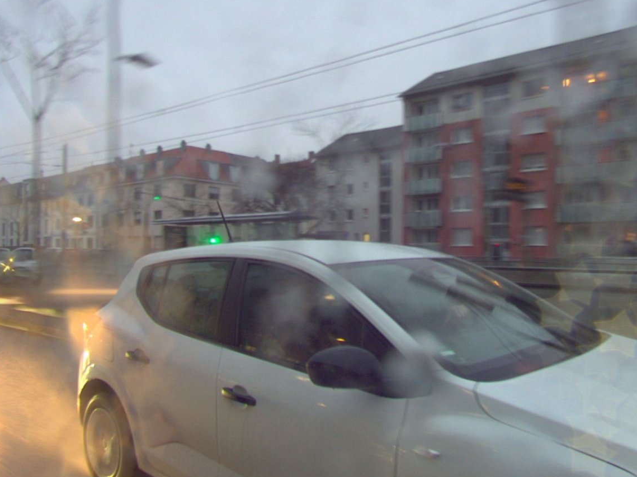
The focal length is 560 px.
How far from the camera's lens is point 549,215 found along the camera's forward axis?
39.1 m

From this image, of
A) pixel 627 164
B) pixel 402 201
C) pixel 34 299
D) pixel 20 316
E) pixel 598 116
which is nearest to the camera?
pixel 20 316

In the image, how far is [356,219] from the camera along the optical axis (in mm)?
57501

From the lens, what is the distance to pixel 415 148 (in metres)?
47.7

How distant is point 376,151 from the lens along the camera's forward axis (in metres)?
55.9

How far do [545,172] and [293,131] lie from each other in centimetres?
2486

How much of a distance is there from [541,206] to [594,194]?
3.51 m

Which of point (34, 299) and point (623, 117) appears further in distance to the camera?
point (623, 117)

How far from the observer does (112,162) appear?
985cm

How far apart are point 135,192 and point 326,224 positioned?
2658cm

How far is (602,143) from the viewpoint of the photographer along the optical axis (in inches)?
1484

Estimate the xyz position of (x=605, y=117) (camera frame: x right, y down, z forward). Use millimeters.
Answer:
(19176, -7855, 36933)

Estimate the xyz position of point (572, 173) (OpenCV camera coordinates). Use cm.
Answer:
(1763, -436, 3836)

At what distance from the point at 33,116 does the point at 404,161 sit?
36887mm

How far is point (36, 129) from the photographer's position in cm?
1327

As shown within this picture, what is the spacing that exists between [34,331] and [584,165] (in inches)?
1430

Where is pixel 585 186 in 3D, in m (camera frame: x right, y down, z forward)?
(18.40, -3.47, 38.05)

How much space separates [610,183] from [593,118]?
492cm

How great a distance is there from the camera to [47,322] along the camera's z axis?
10.0 m

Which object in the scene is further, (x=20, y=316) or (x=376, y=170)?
(x=376, y=170)

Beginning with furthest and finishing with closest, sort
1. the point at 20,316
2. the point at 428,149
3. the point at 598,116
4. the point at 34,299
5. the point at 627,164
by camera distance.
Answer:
the point at 428,149 > the point at 598,116 > the point at 627,164 > the point at 34,299 > the point at 20,316

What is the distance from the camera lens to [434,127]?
45.1 metres
